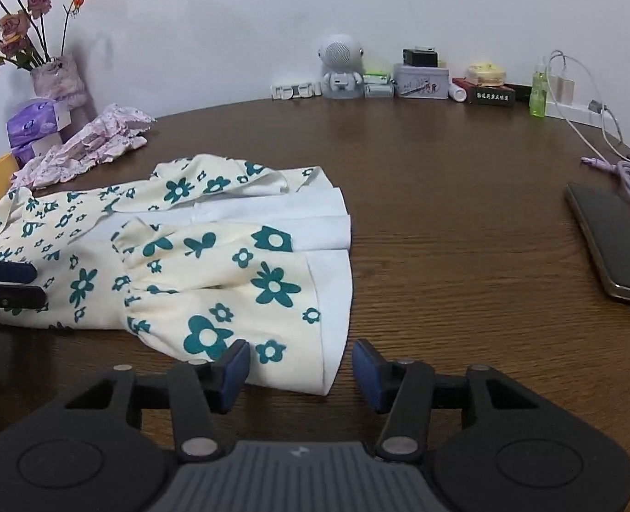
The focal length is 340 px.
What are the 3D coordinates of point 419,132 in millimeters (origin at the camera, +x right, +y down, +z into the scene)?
(145, -172, 442)

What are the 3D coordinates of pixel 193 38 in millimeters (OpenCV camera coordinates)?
(-266, -490, 623)

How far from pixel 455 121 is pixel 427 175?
0.223 m

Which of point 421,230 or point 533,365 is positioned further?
point 421,230

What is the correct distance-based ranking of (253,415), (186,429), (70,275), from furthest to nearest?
1. (70,275)
2. (253,415)
3. (186,429)

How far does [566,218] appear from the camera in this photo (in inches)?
10.13

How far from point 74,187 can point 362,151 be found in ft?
1.425

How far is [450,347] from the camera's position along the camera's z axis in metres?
0.172

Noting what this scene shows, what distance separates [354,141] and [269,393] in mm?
348

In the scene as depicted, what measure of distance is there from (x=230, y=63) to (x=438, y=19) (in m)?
0.464

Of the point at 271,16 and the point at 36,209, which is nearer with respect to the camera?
the point at 36,209

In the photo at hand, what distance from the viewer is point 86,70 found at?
654mm

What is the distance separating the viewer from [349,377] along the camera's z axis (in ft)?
0.540

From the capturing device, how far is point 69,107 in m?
0.609

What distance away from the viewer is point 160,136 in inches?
22.23

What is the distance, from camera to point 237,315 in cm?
18.3

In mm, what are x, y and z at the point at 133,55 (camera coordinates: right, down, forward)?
(-430, -487, 641)

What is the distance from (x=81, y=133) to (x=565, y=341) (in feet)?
2.382

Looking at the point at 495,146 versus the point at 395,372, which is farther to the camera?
the point at 495,146

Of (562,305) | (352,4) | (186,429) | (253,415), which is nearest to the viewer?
(186,429)

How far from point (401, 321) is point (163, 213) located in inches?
9.64

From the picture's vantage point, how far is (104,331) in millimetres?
198

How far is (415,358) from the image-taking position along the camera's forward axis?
16.9cm
